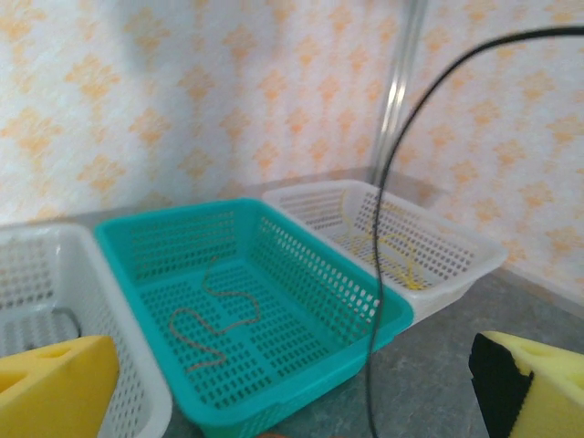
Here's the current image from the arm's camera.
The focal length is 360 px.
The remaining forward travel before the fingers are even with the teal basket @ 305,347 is 27.3 centimeters.
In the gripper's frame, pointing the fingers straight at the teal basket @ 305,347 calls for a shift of 1.7 centimeters right and 27.5 centimeters down.
